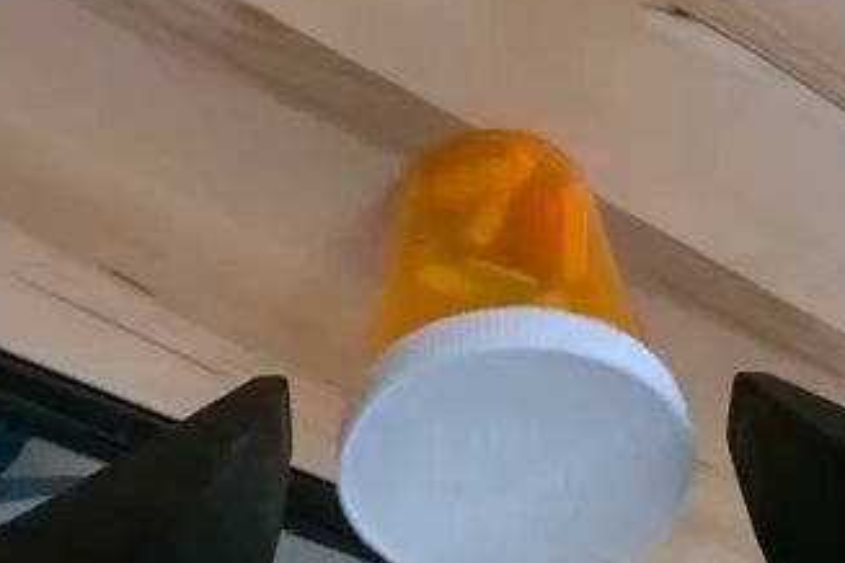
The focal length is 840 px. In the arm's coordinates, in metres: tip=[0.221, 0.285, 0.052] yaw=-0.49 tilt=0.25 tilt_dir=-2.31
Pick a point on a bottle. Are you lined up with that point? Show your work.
Bottle: at (507, 399)
Where the gripper would land: (521, 405)
Gap right in the image ~ -0.002 m
Gap up in the image ~ 0.004 m
Image right, in the arm's axes = (cos(yaw), sin(yaw)) = (cos(-0.49), sin(-0.49)) = (0.882, -0.471)
Image up, in the arm's axes = (-sin(yaw), cos(yaw)) = (0.471, 0.882)
Move = gap right * image right + gap up * image up = -0.002 * (0.882, -0.471) + 0.004 * (0.471, 0.882) = (0.000, 0.004) m
Goal = tip + move = (0.221, 0.285) + (0.000, 0.004) = (0.221, 0.289) m
Distance to move = sqrt(0.000**2 + 0.004**2) = 0.004 m
Lined up (within 0.02 m)? 0.004 < 0.02, so yes
